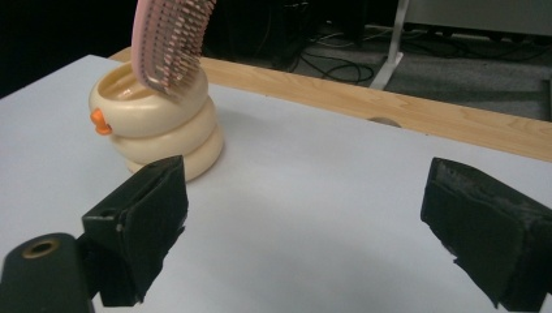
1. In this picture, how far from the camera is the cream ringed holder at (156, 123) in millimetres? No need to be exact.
226 millimetres
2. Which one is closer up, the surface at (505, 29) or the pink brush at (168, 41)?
the pink brush at (168, 41)
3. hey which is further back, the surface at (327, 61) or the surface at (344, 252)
the surface at (327, 61)
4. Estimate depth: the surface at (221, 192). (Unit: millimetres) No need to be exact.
273 millimetres
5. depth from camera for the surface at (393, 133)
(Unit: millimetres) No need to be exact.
308 millimetres
